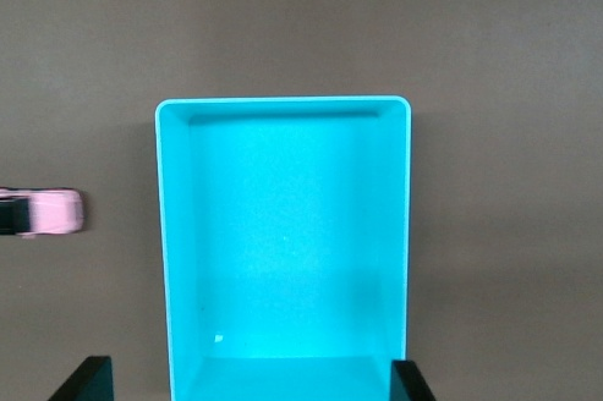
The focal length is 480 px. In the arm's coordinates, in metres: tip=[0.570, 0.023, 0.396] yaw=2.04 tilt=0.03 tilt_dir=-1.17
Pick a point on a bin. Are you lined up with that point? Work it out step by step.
Bin: at (284, 104)
Going straight down, the gripper lands at: (283, 211)
Gap right in the picture ≈ 0.005 m
Gap up in the picture ≈ 0.115 m
Picture right, in the arm's axes = (cos(yaw), sin(yaw)) = (cos(2.04), sin(2.04)) = (-0.452, 0.892)
Picture up, in the arm's axes = (-sin(yaw), cos(yaw)) = (-0.892, -0.452)
Move = gap right × picture right + gap up × picture up = 0.005 × (-0.452, 0.892) + 0.115 × (-0.892, -0.452) = (-0.105, -0.048) m
Goal = tip + move = (0.570, 0.023) + (-0.105, -0.048) = (0.465, -0.025) m
Distance to move = √((-0.105)² + (-0.048)²) = 0.115 m
Lined up (within 0.02 m)? 0.115 ≥ 0.02, so no
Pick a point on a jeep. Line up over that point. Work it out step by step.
Jeep: at (21, 213)
Going straight down, the gripper lands at: (283, 211)
Gap right in the picture ≈ -0.280 m
Gap up in the picture ≈ 0.009 m
Picture right, in the arm's axes = (cos(yaw), sin(yaw)) = (cos(2.04), sin(2.04)) = (-0.452, 0.892)
Picture up, in the arm's axes = (-sin(yaw), cos(yaw)) = (-0.892, -0.452)
Move = gap right × picture right + gap up × picture up = -0.280 × (-0.452, 0.892) + 0.009 × (-0.892, -0.452) = (0.119, -0.254) m
Goal = tip + move = (0.570, 0.023) + (0.119, -0.254) = (0.689, -0.231) m
Distance to move = √(0.119² + (-0.254)²) = 0.280 m
Already lined up (within 0.02 m)? 0.280 ≥ 0.02, so no
